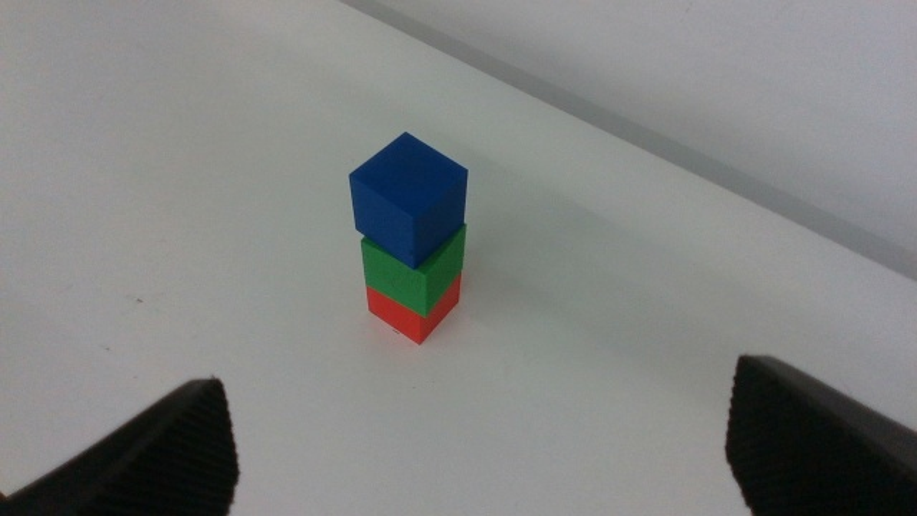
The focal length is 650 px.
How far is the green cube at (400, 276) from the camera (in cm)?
45.8
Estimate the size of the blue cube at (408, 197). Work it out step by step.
Physical span: about 7.3 cm
Endpoints: (362, 165), (455, 230)
Span in the image = sqrt((455 - 362)^2 + (230 - 165)^2) = 113 px
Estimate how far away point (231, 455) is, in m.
0.118
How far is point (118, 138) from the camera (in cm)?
58.0
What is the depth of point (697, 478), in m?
0.430
